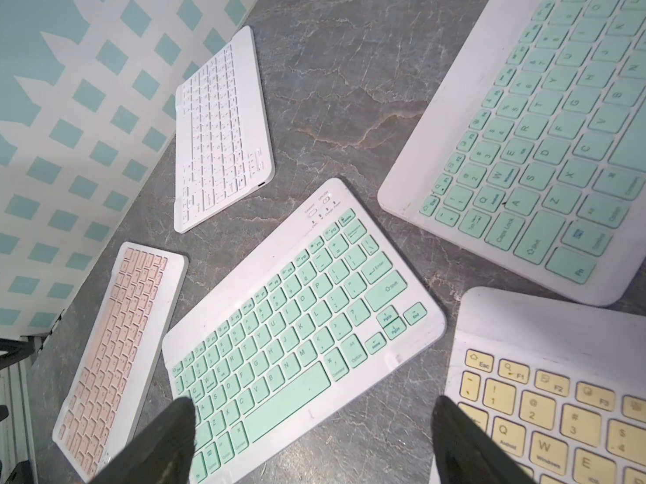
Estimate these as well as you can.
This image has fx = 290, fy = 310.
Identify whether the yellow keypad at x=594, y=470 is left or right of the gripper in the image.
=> Hmm, right.
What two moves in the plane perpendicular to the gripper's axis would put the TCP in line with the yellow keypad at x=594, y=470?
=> Shift 13.4 centimetres to the right and 6.1 centimetres down.
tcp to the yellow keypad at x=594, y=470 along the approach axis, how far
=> 2.1 centimetres.
